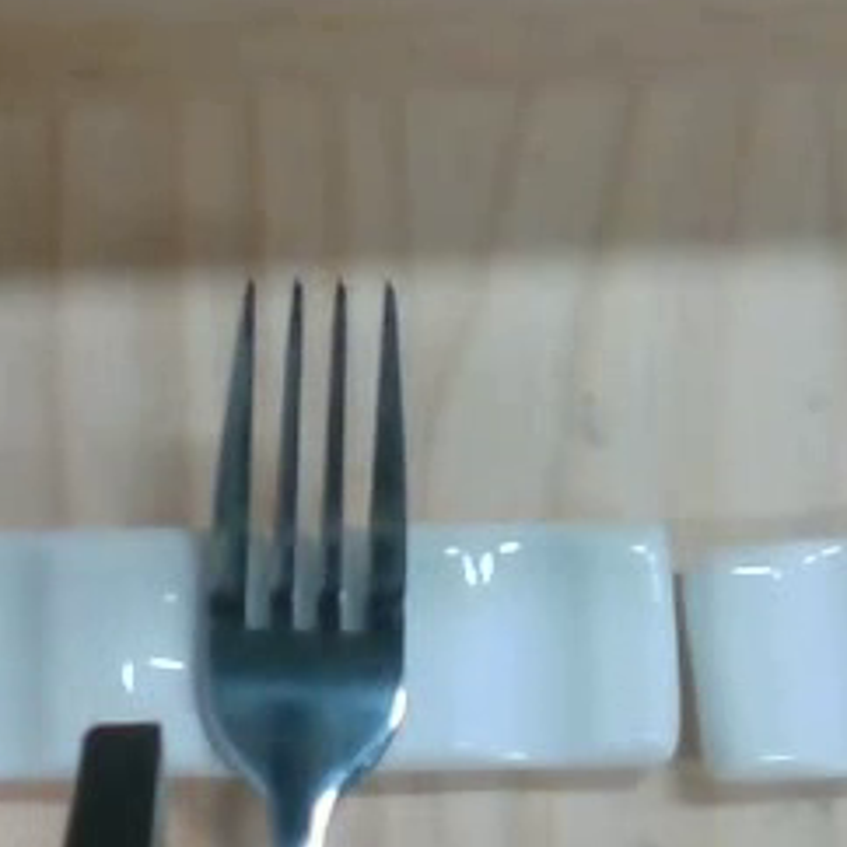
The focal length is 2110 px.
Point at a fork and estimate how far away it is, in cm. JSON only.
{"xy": [302, 684], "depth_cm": 28.3}
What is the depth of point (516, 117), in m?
0.319
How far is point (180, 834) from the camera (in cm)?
29.4
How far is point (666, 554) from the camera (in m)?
0.294
